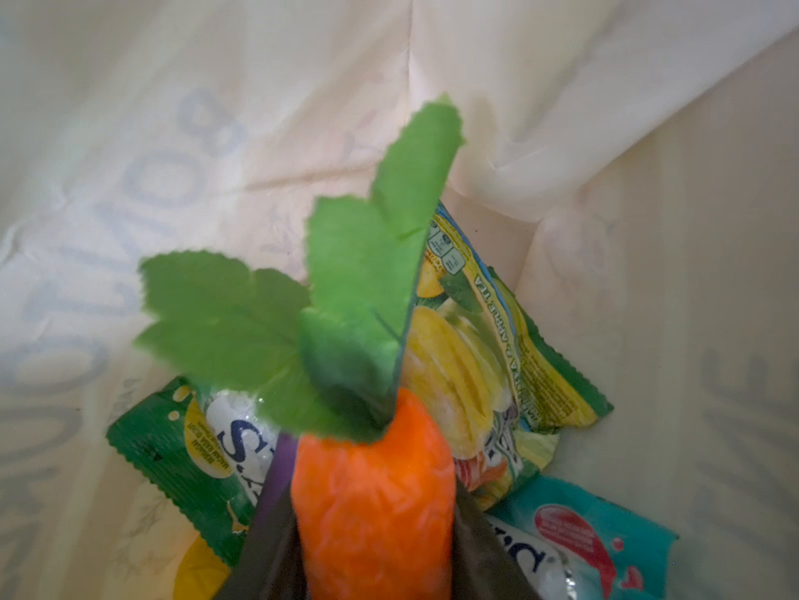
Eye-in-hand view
[request] Given that the glossy green snack packet @ 170,451 won't move, must the yellow-green packet @ 477,364 go left or right to reach it? Answer in JSON.
[reply] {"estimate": "left"}
[request] Horizontally in the image, which side of the gripper is the teal packet @ 606,550 on? Answer in JSON.
[reply] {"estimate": "right"}
[request] State whether the orange toy carrot @ 373,468 lies to the right or left of the glossy green snack packet @ 170,451 as seen in the image. Answer in JSON.
[reply] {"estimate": "right"}
[request] Would the gripper's fingertips stop short of the yellow-green packet @ 477,364 on a forward move of 90 mm? Answer in JSON.
[reply] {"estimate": false}
[request] Would carrying the teal packet @ 606,550 to the orange toy carrot @ 373,468 move it farther from the camera or closer to the camera? Answer in JSON.
[reply] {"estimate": "closer"}
